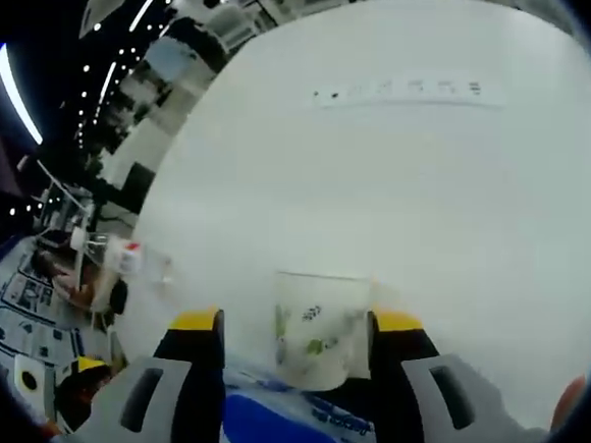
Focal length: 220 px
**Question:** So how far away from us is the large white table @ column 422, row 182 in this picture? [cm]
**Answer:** Roughly 16.5 cm from the viewpoint.

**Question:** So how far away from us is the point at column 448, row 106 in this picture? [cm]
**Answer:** Roughly 17.0 cm from the viewpoint.

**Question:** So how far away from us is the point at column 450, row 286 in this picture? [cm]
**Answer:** Roughly 12.6 cm from the viewpoint.

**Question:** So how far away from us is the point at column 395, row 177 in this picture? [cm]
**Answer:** Roughly 17.9 cm from the viewpoint.

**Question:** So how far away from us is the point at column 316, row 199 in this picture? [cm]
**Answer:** Roughly 21.5 cm from the viewpoint.

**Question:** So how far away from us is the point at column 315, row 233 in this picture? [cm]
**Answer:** Roughly 20.1 cm from the viewpoint.

